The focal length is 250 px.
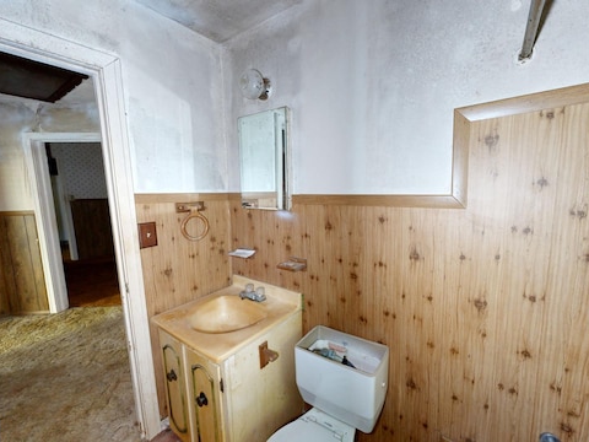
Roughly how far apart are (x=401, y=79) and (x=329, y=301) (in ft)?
3.94

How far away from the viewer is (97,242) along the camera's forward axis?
18.3 ft

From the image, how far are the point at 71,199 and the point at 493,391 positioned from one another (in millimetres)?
6760

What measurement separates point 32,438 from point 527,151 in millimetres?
2939

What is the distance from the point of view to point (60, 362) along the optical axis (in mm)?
2411

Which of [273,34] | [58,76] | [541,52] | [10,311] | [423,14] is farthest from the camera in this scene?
[10,311]

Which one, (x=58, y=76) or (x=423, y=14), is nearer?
(x=423, y=14)

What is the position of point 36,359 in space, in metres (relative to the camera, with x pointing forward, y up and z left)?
(2.49, -1.20, 2.18)

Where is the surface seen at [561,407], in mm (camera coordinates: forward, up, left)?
(803, -699, -1004)

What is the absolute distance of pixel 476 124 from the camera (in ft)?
2.92

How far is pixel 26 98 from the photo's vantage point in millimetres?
2919

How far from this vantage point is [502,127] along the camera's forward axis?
0.84 m

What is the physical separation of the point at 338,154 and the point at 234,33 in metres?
1.12

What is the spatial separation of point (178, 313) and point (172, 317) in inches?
1.7

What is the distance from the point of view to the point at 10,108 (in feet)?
10.1

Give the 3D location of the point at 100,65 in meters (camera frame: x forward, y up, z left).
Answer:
(1.37, 0.76, 0.93)

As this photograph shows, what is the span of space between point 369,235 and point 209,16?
5.14 feet

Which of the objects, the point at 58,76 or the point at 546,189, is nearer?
the point at 546,189

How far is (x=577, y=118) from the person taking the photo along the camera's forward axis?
27.7 inches

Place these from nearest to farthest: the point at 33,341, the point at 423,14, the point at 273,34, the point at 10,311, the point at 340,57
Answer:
1. the point at 423,14
2. the point at 340,57
3. the point at 273,34
4. the point at 33,341
5. the point at 10,311

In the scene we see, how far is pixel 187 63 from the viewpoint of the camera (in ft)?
5.52

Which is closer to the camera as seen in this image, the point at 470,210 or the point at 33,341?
the point at 470,210

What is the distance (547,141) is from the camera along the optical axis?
0.76 m
